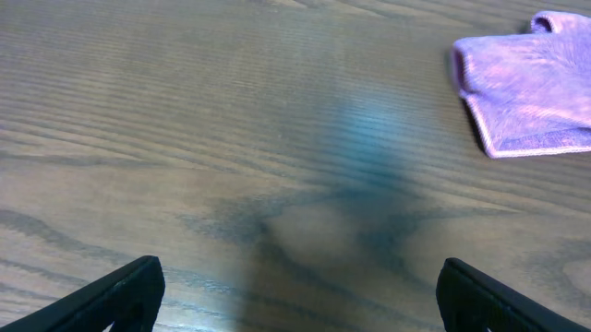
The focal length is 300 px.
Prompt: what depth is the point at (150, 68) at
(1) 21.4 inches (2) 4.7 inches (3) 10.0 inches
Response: 3

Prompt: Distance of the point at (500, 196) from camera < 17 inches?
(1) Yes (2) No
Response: 1

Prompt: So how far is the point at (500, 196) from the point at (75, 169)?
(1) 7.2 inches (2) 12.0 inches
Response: 2

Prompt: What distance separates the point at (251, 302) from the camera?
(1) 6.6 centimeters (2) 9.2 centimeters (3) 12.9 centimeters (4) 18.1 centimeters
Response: 4

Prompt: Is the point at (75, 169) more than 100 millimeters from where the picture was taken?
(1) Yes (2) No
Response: 1

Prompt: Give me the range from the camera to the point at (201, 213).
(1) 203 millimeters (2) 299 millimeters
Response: 1

